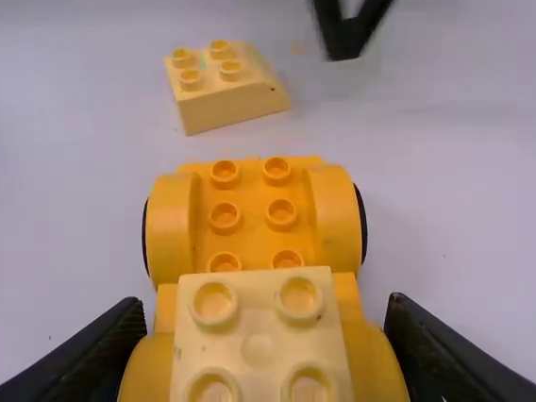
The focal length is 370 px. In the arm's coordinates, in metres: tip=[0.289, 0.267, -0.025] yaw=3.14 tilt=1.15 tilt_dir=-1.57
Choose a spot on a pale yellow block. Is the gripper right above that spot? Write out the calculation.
Pale yellow block: pixel (259, 350)
Where the gripper would land: (264, 315)
Offset right in the picture ≈ -0.001 m
Offset up in the picture ≈ -0.015 m
Picture right, in the arm's axes = (cos(yaw), sin(yaw)) = (cos(3.14), sin(3.14)) = (-1.000, 0.002)
Picture up, in the arm's axes = (-sin(yaw), cos(yaw)) = (-0.002, -1.000)
Move = offset right * picture right + offset up * picture up = -0.001 * (-1.000, 0.002) + (-0.015) * (-0.002, -1.000) = (0.001, 0.015) m
Goal = tip + move = (0.289, 0.267) + (0.001, 0.015) = (0.290, 0.282) m
Distance to move = sqrt(0.001^2 + 0.015^2) = 0.015 m
Lined up (within 0.02 m)? 0.015 < 0.02, so yes
